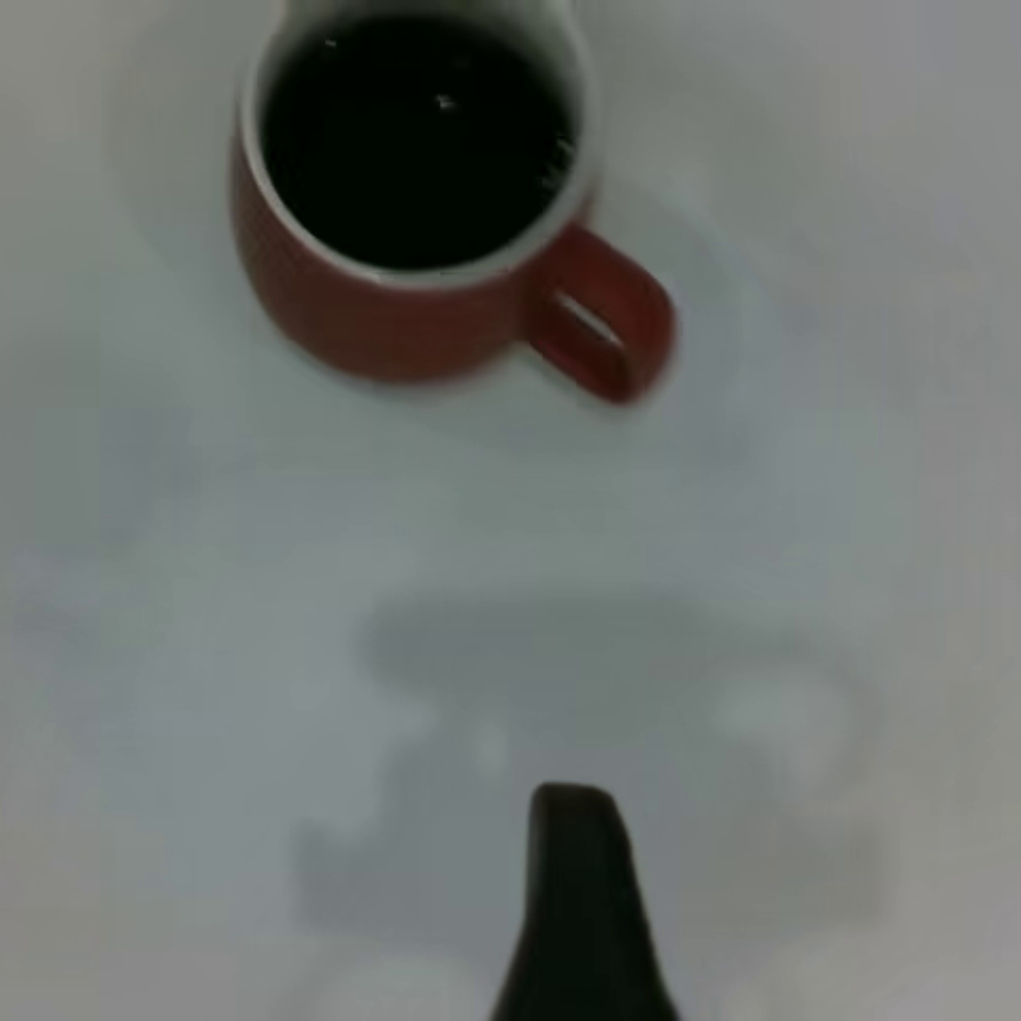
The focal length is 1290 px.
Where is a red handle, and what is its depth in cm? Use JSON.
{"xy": [592, 288], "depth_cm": 33.0}
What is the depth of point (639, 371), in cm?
33.8
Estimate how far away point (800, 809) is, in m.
0.359
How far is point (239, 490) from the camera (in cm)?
36.4
